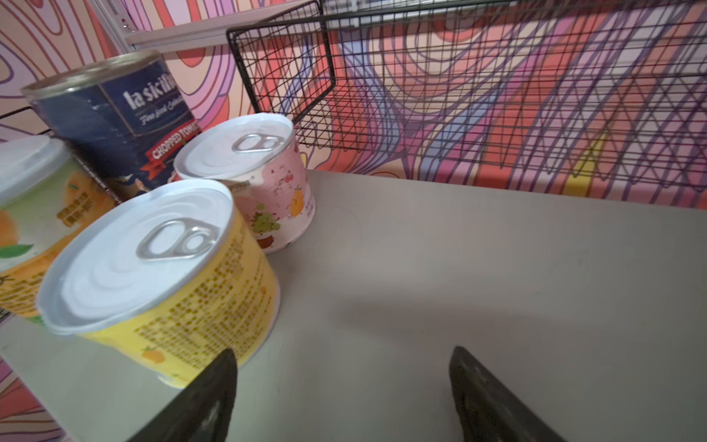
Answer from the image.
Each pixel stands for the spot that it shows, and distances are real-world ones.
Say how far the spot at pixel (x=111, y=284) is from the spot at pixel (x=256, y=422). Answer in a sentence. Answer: A string stretched from the spot at pixel (x=111, y=284) to the spot at pixel (x=256, y=422) would measure 0.077m.
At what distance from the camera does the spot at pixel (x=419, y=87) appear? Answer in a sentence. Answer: The scene depth at the spot at pixel (x=419, y=87) is 0.333m.
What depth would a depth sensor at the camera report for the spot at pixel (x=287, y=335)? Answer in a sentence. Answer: The depth of the spot at pixel (x=287, y=335) is 0.129m.
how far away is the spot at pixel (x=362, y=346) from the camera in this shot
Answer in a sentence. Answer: The spot at pixel (x=362, y=346) lies at roughly 0.118m from the camera.
